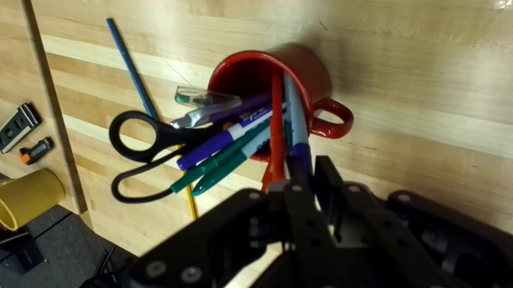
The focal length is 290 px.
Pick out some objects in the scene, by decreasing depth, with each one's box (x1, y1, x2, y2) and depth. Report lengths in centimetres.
1. black silver metal tool: [19, 137, 53, 165], 60.2 cm
2. yellow cup: [0, 169, 65, 231], 55.5 cm
3. black silver metal tool: [0, 103, 40, 154], 54.4 cm
4. yellow pencil: [176, 145, 199, 220], 44.7 cm
5. blue pencil: [106, 18, 158, 120], 39.0 cm
6. red mug: [208, 43, 353, 162], 26.2 cm
7. purple marker: [177, 104, 272, 171], 22.9 cm
8. green marker: [170, 120, 270, 193], 22.8 cm
9. black scissors: [109, 111, 234, 204], 22.7 cm
10. purple marker: [172, 91, 271, 129], 22.0 cm
11. red marker: [270, 69, 285, 181], 18.6 cm

